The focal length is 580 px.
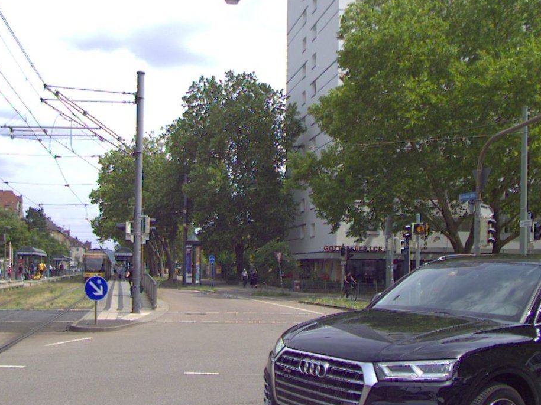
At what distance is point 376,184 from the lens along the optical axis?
119 feet

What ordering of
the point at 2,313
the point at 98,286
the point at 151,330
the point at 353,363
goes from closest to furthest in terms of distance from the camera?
the point at 353,363 → the point at 151,330 → the point at 98,286 → the point at 2,313

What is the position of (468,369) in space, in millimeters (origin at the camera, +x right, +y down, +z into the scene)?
(1375, 1130, 4231)

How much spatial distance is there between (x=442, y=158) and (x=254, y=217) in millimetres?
22354

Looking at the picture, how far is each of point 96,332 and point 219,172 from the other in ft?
145

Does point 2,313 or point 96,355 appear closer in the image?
point 96,355

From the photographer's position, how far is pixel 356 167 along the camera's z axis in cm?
3817

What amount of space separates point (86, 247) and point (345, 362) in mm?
57486

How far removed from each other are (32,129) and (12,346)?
38.6 feet

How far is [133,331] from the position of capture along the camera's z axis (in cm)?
1214

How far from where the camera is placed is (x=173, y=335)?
37.7ft

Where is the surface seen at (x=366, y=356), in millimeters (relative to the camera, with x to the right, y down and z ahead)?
(680, 1074, 4251)

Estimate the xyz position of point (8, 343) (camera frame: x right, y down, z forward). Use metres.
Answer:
(-4.69, 2.41, 9.76)

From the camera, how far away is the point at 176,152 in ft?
202

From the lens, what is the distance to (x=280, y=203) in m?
60.6

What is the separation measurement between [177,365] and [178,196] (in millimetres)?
60239

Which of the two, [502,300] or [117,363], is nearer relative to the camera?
[502,300]

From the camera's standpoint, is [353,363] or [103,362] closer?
[353,363]

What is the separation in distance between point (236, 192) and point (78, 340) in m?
49.3

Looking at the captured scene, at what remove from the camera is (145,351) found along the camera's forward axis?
9.46 metres

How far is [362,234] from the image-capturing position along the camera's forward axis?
179 feet

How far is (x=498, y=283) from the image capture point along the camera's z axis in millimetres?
6347

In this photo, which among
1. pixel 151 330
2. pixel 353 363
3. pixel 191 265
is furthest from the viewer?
pixel 191 265
